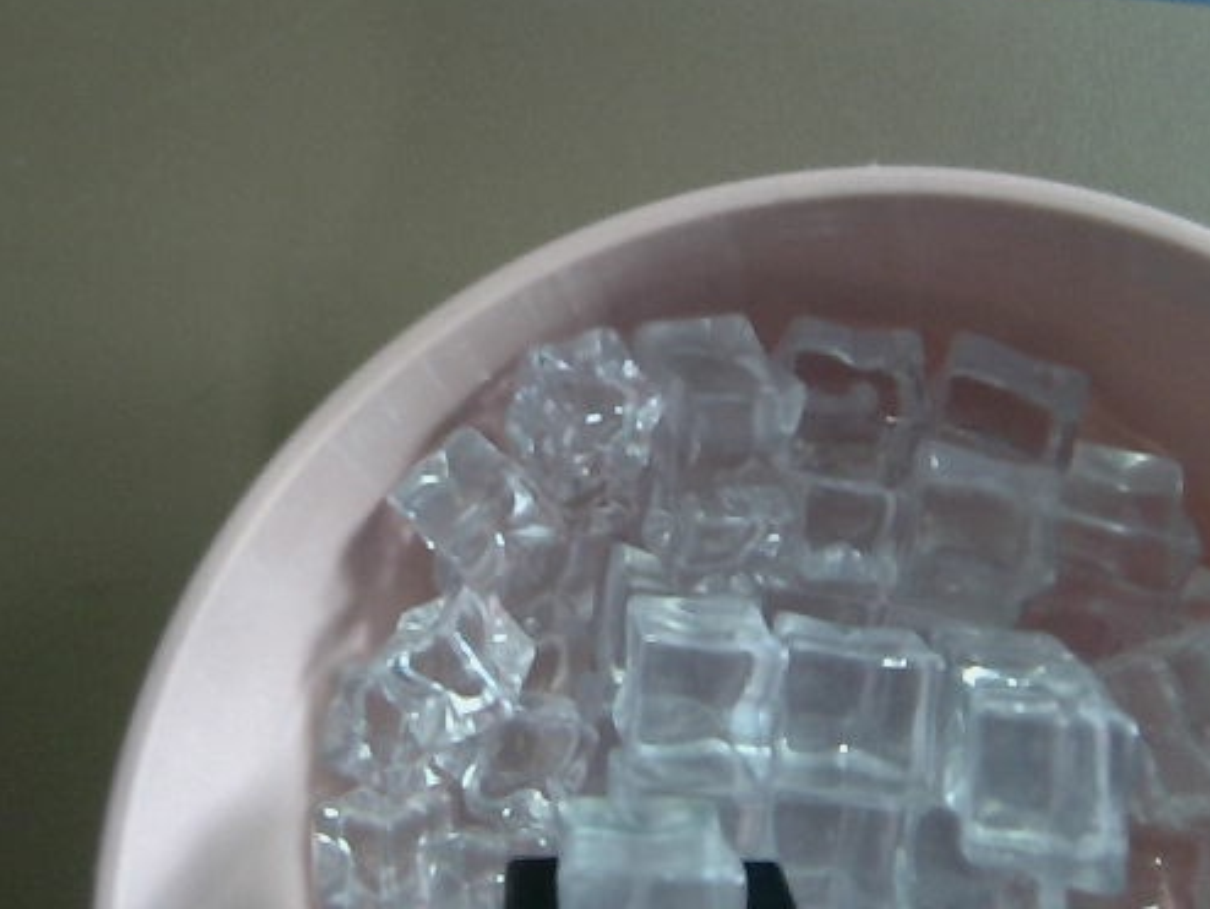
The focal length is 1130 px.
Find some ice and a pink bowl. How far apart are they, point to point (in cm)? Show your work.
Ice: pixel (655, 853), depth ≈ 14.9 cm
Pink bowl: pixel (1198, 334), depth ≈ 16.1 cm
Difference in the image plane ≈ 10.4 cm
Depth difference = 16.1 − 14.9 = 1.2 cm
Straight-line distance = √(difference in the image plane² + depth difference²) = √(10.4² + 1.2²) = 10.5 cm
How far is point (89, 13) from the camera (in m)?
0.246
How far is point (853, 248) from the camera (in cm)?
16.2
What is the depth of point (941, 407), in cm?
19.2
